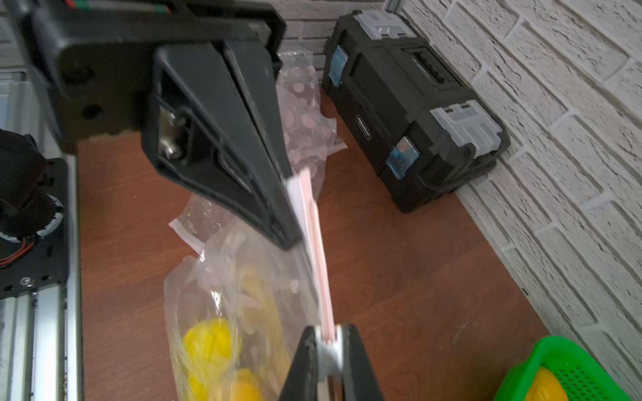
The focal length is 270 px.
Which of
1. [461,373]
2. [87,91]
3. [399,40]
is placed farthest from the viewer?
[399,40]

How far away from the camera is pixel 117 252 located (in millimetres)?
411

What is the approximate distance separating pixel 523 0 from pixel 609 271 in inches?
18.25

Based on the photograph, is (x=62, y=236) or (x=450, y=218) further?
(x=450, y=218)

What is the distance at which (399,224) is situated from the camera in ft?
1.774

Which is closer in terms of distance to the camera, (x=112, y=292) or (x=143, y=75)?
(x=143, y=75)

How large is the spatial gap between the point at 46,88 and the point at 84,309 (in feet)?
1.272

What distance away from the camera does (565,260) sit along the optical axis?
49.0 cm

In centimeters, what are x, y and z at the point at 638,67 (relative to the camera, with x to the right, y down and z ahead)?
(45.1, -17.6, 35.2)

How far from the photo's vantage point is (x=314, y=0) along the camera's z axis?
2.048 feet

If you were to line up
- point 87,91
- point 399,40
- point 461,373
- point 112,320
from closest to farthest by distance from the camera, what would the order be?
point 87,91
point 112,320
point 461,373
point 399,40

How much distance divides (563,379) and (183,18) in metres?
0.641

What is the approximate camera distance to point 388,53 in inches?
20.35

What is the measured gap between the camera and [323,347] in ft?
0.281

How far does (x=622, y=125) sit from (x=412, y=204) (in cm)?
33.1

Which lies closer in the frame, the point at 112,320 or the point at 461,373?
the point at 112,320

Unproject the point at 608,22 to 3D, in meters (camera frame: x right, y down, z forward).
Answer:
(0.426, -0.245, 0.366)

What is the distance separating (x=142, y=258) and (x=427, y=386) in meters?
0.467

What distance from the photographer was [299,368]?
0.240 ft

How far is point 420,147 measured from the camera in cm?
45.8

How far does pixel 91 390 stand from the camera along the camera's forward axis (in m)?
0.339

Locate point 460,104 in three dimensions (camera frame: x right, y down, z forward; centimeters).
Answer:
(26.4, -16.8, 48.5)

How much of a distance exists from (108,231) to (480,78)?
0.730 metres
